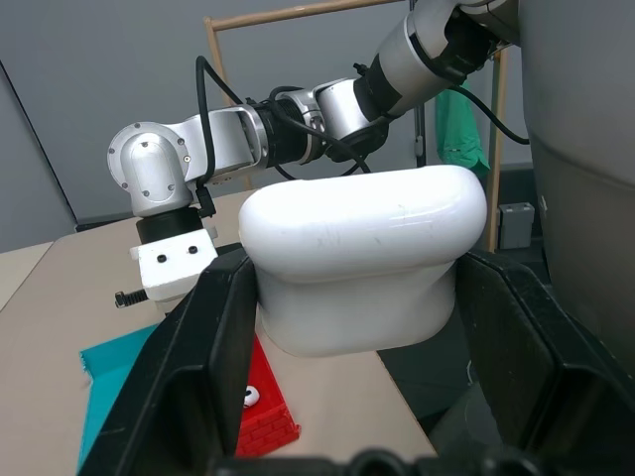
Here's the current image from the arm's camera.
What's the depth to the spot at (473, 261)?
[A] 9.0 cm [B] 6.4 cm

A

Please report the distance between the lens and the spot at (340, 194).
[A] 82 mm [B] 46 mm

A

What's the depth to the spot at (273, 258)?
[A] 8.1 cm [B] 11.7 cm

A

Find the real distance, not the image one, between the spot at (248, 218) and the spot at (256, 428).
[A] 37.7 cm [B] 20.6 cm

B

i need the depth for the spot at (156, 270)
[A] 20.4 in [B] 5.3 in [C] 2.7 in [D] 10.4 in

D

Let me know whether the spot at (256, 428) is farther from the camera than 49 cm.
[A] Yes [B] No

B

